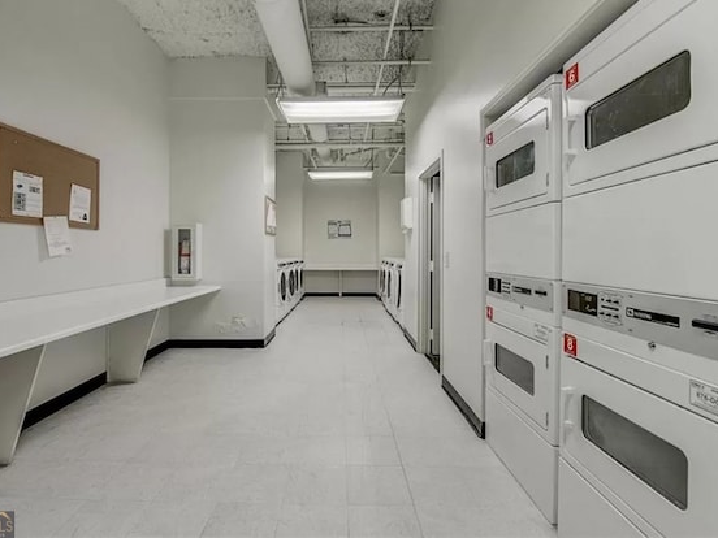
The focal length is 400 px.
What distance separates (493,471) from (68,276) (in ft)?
10.4

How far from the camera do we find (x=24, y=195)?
2.52 m

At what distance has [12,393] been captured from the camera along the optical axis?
2.16 meters

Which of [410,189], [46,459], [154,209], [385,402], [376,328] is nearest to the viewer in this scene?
[46,459]

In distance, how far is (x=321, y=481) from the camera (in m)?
2.06

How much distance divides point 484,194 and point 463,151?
57 cm

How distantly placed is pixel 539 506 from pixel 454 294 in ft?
5.39

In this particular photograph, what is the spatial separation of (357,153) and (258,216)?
512cm

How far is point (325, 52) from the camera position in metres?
4.62

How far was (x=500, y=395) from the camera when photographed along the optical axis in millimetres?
2273

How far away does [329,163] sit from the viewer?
9.81 m

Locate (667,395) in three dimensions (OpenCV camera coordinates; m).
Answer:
(0.85, 0.35, 1.13)

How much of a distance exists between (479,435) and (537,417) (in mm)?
825

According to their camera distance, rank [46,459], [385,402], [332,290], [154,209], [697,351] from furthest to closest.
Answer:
[332,290], [154,209], [385,402], [46,459], [697,351]

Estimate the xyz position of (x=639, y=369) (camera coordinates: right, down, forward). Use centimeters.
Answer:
(85, 31, 124)

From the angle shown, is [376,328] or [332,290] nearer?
[376,328]

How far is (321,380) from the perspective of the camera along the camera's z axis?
3720mm

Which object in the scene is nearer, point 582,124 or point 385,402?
point 582,124

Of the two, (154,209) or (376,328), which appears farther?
(376,328)

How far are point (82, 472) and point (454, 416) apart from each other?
7.61ft

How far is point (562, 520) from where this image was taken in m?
1.64

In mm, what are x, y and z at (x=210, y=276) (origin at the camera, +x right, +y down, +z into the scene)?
(-1812, 86, 4834)

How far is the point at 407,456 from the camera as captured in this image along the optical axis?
7.62 ft
